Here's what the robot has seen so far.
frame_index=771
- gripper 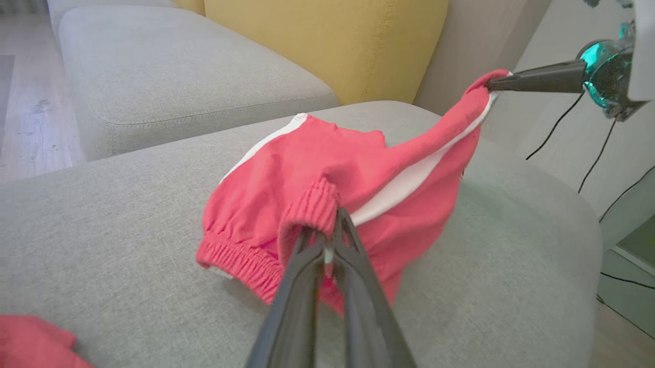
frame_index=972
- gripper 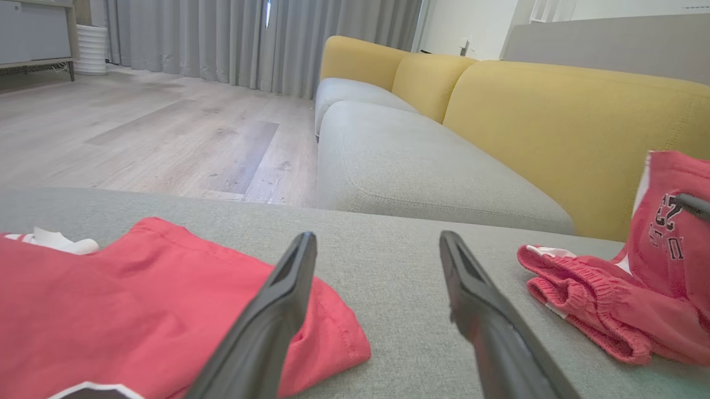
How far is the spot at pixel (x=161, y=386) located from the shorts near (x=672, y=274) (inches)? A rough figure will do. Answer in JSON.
{"answer_in": 15}
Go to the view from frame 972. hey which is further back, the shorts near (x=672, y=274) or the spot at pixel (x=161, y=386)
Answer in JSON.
{"answer": "shorts near (x=672, y=274)"}
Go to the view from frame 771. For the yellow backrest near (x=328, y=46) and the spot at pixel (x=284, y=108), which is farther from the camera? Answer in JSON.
{"answer": "yellow backrest near (x=328, y=46)"}
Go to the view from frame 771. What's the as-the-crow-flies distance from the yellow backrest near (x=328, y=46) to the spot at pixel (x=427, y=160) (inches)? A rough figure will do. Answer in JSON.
{"answer_in": 27}
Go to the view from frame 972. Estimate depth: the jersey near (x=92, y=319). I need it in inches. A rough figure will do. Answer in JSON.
{"answer_in": 6}
